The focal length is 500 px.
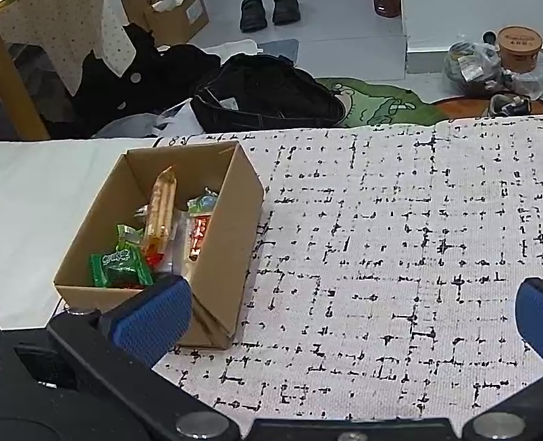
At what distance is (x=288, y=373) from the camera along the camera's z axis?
42.4 cm

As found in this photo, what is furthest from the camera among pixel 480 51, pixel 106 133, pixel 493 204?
pixel 106 133

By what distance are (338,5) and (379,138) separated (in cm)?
159.4

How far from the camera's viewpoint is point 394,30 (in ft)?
5.664

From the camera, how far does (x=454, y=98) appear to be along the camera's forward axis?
136.4cm

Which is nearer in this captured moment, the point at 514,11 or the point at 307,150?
the point at 307,150

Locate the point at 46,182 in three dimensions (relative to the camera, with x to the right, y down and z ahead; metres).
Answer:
(-0.362, -0.052, 0.753)

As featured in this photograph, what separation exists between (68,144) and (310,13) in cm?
147.8

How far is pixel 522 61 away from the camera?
1222mm

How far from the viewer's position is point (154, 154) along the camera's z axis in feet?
1.851

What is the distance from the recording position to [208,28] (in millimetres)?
2128

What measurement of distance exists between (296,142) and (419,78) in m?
0.990

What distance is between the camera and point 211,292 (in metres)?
0.434

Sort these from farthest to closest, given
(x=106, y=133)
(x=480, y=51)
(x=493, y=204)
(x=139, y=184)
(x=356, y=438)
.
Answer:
(x=106, y=133), (x=480, y=51), (x=139, y=184), (x=493, y=204), (x=356, y=438)

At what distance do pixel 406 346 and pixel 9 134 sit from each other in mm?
1405

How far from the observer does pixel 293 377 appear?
42.0cm

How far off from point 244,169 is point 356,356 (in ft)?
0.736

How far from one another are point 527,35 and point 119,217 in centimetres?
122.1

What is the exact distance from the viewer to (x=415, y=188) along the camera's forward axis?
54.5 cm

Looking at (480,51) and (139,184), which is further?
(480,51)

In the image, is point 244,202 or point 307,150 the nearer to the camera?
point 244,202

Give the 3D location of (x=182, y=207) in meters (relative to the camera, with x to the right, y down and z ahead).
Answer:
(-0.108, -0.014, 0.609)

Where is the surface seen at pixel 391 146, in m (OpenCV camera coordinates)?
(0.144, -0.089, 0.594)
